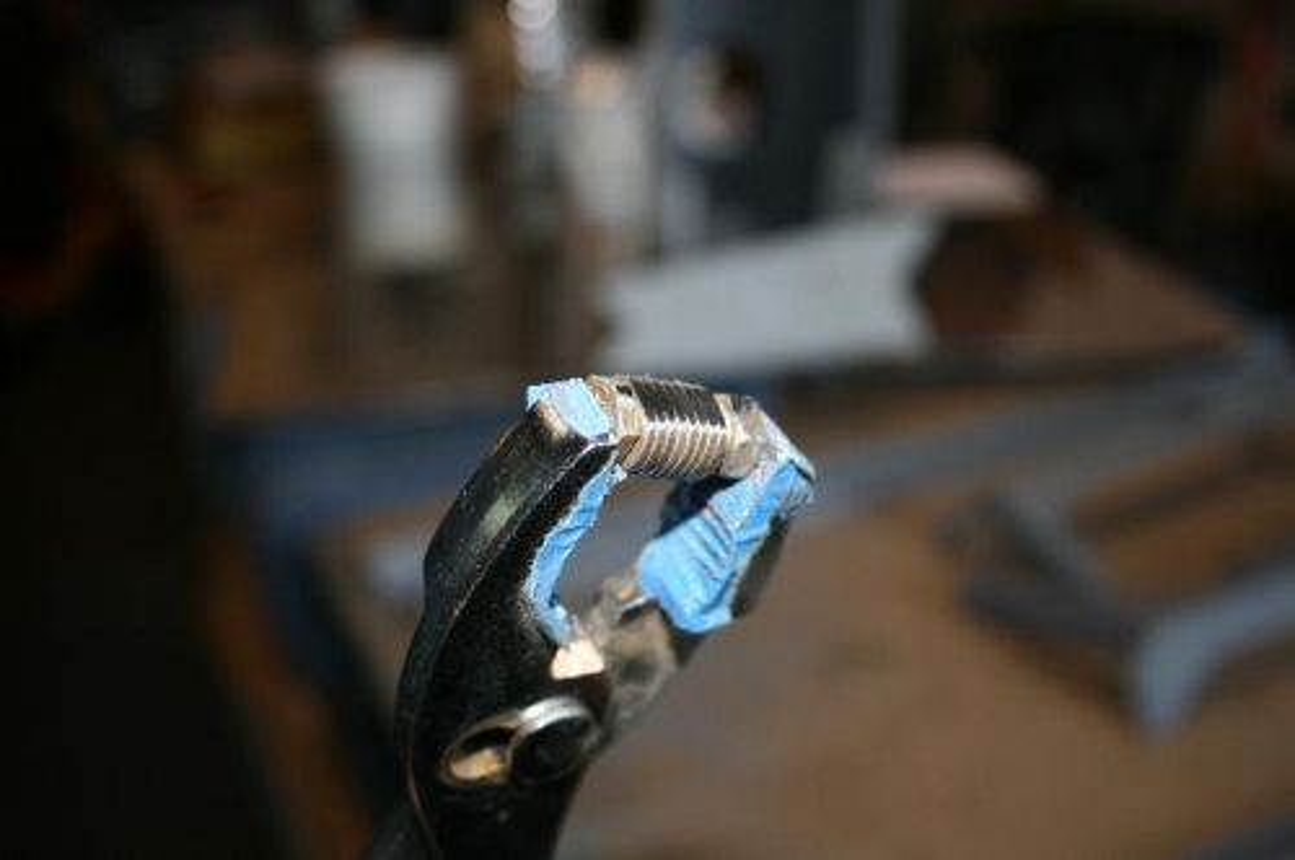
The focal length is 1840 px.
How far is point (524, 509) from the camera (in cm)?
16.8
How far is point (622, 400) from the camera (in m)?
0.169
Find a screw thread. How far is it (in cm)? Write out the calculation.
Location: (677, 431)
Edge pixels: (653, 379), (698, 477)
Apparent size = √((698 − 653)² + (477 − 379)²) = 108 px
True size ≈ 1.0 cm
Distance from the camera = focal length × true size / apparent size = 1840 × 1.0 / 108 = 17.0 cm
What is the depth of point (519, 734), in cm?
18.8
